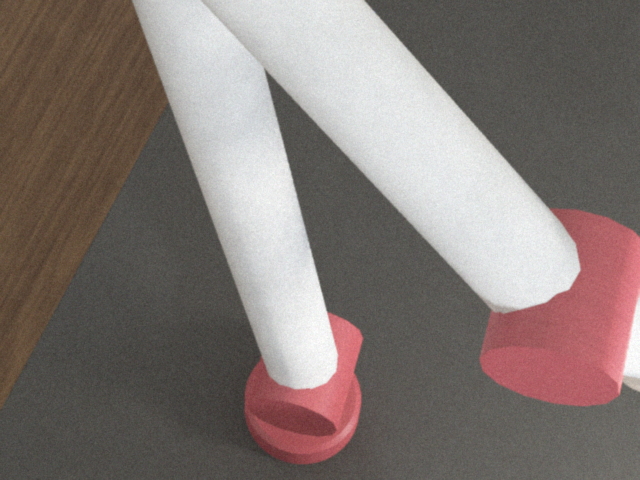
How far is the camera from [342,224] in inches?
54.09

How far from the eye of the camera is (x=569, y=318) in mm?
774

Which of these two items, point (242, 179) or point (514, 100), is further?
point (514, 100)

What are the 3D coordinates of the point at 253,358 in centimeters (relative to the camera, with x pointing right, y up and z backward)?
(-5.3, -9.4, -132.4)

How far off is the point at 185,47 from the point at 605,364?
24.6cm

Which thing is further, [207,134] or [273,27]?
[207,134]

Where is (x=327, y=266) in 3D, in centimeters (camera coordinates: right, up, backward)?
(0.6, -2.2, -135.8)

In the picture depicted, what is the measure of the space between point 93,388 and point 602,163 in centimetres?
46.5

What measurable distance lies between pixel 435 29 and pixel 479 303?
0.26m

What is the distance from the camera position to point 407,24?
4.771 feet

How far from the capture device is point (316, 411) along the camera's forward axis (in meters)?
1.18

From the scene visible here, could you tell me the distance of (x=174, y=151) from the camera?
54.94 inches

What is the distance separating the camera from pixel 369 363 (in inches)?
52.18

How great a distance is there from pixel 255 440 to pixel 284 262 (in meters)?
0.32

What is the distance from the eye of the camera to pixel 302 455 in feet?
4.15

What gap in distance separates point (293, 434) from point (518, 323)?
508 mm

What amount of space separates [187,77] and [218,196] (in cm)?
12.9

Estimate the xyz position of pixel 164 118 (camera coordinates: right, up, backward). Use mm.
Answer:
(-132, 103, -1408)

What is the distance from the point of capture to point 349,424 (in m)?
1.27

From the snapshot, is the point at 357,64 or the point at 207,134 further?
the point at 207,134

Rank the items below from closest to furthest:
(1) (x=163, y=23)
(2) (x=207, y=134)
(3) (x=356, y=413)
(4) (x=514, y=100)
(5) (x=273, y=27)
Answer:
(5) (x=273, y=27)
(1) (x=163, y=23)
(2) (x=207, y=134)
(3) (x=356, y=413)
(4) (x=514, y=100)

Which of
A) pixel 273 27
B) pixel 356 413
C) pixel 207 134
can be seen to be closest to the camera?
pixel 273 27

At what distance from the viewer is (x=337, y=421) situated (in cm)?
120.4
